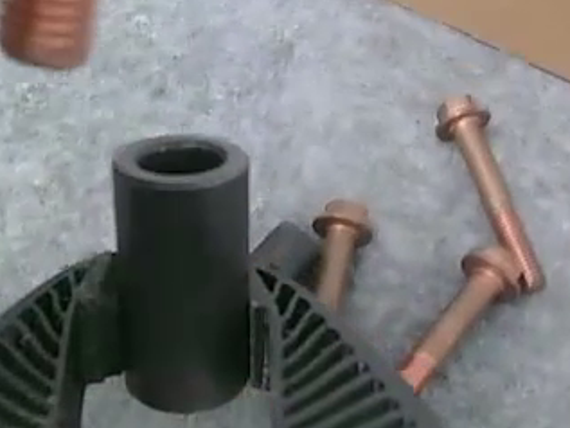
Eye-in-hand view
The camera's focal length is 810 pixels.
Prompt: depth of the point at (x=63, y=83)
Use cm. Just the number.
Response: 30.4

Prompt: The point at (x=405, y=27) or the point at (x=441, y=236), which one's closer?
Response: point at (x=441, y=236)

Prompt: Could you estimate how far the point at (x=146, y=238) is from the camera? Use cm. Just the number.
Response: 11.1

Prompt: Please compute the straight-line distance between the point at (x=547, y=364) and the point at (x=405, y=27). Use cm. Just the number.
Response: 14.9

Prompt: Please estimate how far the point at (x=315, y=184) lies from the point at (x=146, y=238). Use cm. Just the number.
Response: 18.7

